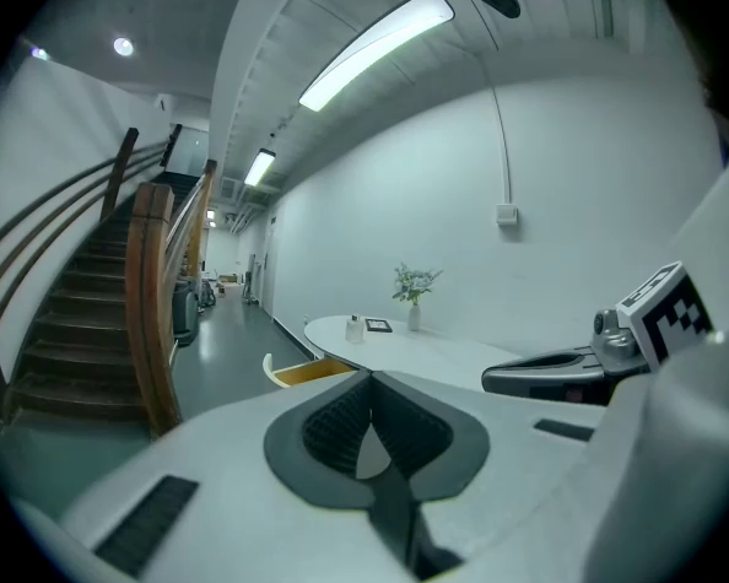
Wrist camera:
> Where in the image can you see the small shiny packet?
not visible
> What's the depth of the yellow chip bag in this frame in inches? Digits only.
yellow chip bag not found
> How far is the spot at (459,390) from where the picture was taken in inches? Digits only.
3.0
